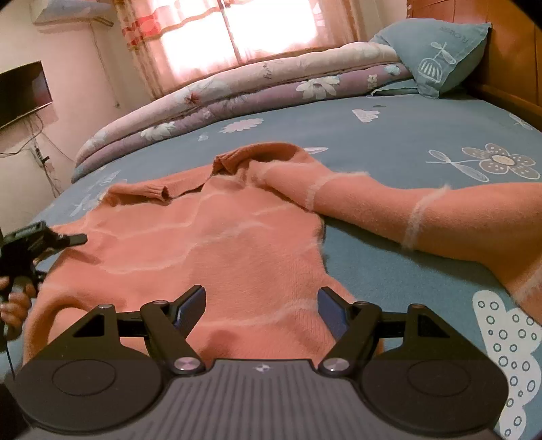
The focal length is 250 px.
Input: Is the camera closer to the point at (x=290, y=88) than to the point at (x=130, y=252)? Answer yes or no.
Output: No
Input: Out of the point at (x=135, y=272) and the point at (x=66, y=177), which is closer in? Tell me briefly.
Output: Going with the point at (x=135, y=272).
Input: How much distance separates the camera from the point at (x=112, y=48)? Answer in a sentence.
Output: It's about 181.9cm away.
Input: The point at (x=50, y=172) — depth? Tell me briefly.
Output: Maybe 136.9cm.
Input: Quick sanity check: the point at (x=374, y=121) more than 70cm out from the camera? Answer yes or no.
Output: No
